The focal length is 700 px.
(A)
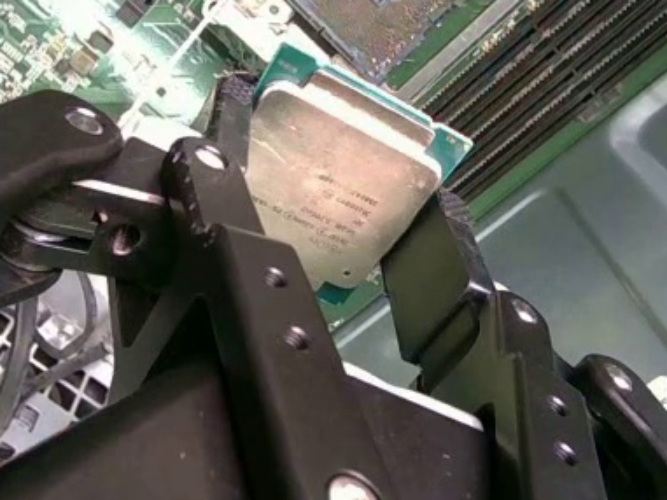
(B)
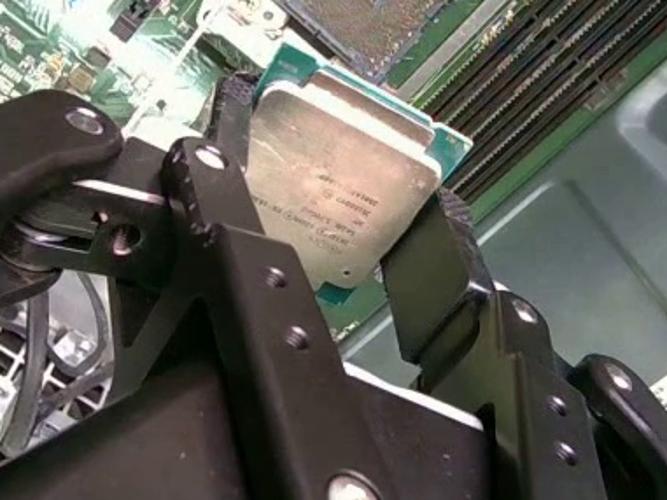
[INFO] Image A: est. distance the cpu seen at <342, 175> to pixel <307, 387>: 7.5 centimetres
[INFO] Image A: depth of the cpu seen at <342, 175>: 14.6 centimetres
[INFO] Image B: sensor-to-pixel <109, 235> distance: 10.8 centimetres
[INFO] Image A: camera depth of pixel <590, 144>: 23.8 centimetres
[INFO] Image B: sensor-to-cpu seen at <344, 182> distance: 14.5 centimetres
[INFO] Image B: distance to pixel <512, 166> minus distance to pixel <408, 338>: 10.3 centimetres
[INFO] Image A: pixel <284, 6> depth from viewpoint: 21.1 centimetres
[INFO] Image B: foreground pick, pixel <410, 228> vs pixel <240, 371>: pixel <240, 371>
